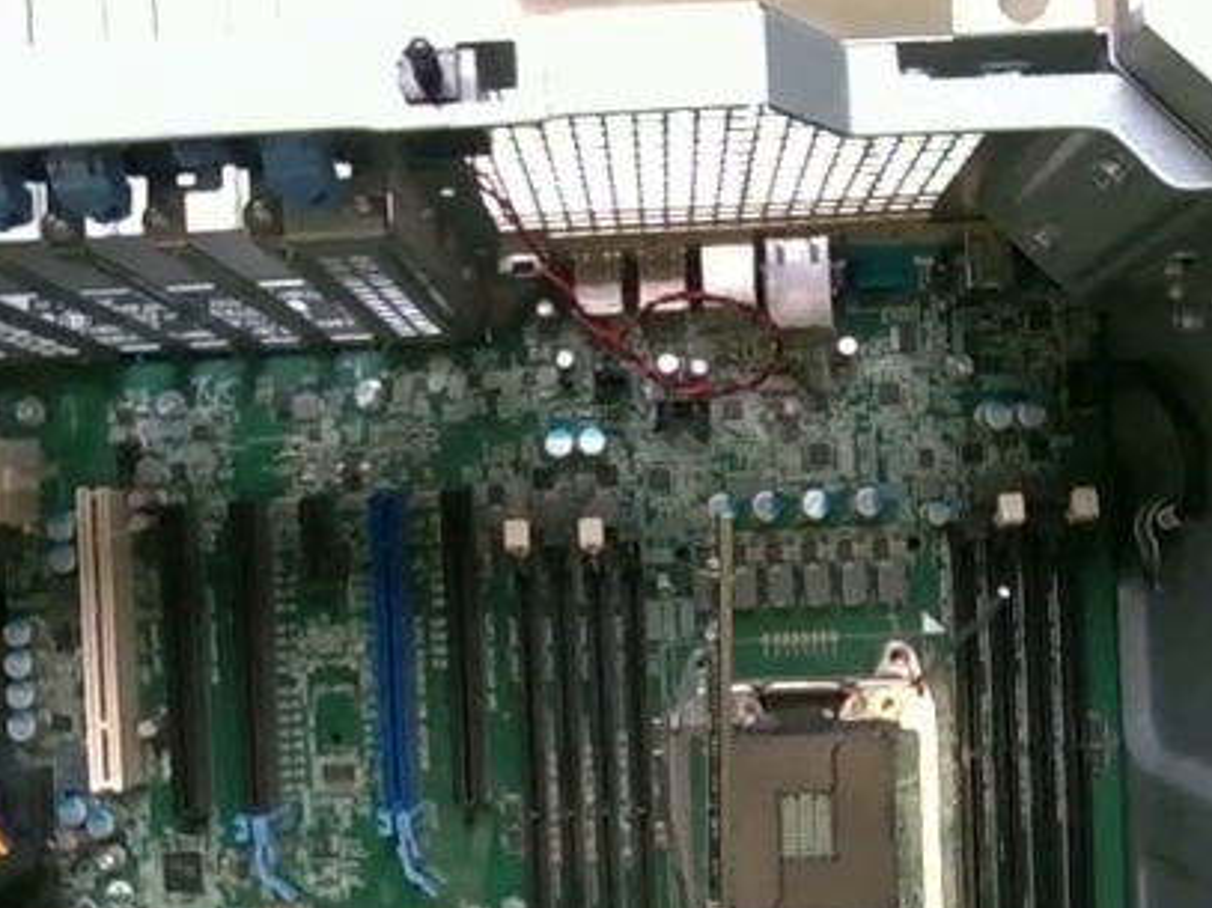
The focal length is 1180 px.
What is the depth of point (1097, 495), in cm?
31.8
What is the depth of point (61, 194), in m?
0.222
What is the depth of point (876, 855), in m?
0.337
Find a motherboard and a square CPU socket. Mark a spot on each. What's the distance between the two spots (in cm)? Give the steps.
Motherboard: at (397, 641), depth: about 33.3 cm
Square CPU socket: at (814, 796), depth: about 33.8 cm
Gap in the image plane: about 12.7 cm
Depth gap = 33.8 - 33.3 = 0.5 cm
Straight-line distance = sqrt(gap in the image plane^2 + depth gap^2) = sqrt(12.7^2 + 0.5^2) = 12.7 cm
